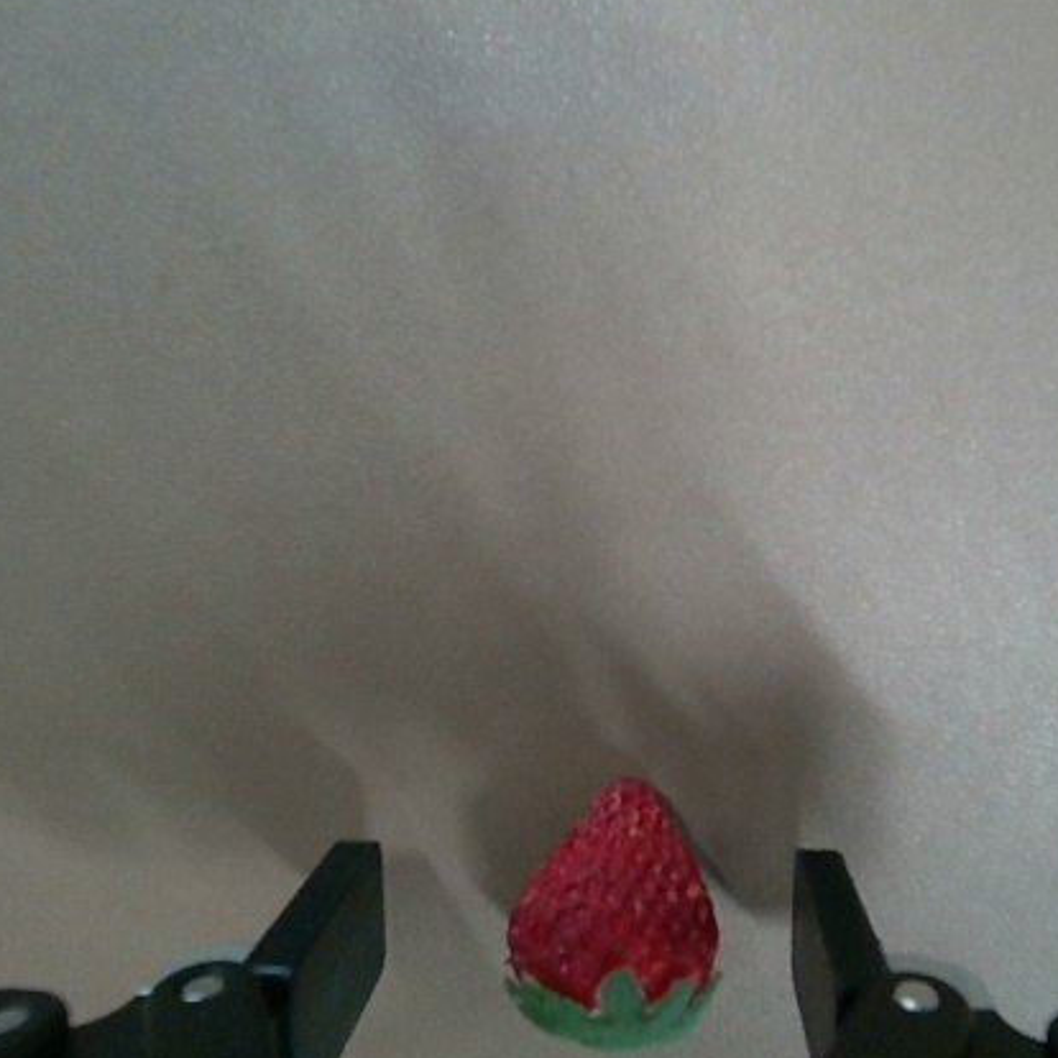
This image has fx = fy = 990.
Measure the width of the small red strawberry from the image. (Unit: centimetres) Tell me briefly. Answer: The small red strawberry is approximately 2.8 cm in width.
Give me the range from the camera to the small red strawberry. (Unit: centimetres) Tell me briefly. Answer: Looking through the camera, the small red strawberry is about 13.2 cm away.
